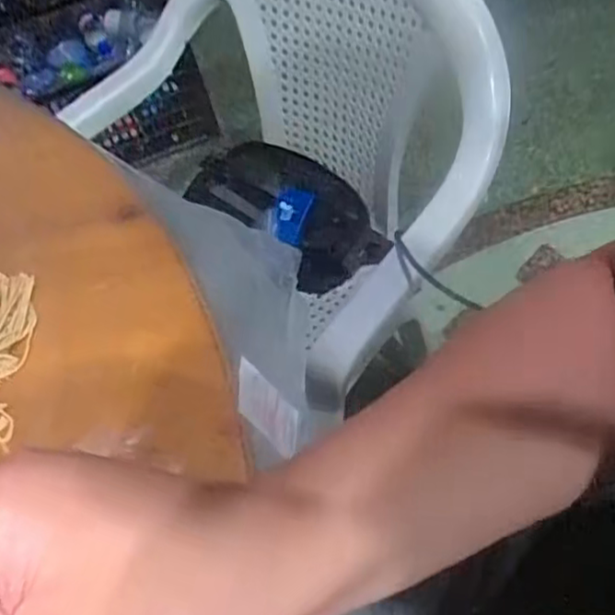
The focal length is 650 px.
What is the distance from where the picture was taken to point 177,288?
0.449 metres

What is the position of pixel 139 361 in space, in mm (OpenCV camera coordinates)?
(-107, 34, 414)

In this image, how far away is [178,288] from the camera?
448mm

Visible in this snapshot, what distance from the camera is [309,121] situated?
867 millimetres

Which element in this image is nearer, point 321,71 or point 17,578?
point 17,578

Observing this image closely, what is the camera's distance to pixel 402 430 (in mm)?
256

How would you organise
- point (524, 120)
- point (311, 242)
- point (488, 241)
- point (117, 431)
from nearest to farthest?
point (117, 431) → point (311, 242) → point (488, 241) → point (524, 120)

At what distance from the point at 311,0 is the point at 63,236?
1.445ft

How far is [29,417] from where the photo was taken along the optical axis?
0.407m

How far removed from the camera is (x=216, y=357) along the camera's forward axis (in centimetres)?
41.3

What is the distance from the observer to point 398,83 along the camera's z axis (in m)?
0.767

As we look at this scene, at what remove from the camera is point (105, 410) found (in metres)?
0.403

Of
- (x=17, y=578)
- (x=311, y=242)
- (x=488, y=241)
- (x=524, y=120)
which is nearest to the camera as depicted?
(x=17, y=578)

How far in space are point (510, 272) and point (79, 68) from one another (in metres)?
1.075

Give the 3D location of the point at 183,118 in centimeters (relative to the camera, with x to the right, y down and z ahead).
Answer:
(-28.8, -44.0, 150.4)

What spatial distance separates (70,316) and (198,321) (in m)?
0.088

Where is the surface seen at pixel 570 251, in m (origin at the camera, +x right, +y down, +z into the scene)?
(0.574, -0.122, 1.410)

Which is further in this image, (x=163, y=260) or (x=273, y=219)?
(x=273, y=219)

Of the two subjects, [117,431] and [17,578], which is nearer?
[17,578]

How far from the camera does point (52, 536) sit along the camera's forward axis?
18.7 centimetres

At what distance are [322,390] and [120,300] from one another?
9.60 inches

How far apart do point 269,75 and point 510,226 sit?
0.770 m

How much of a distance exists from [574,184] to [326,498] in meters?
1.371
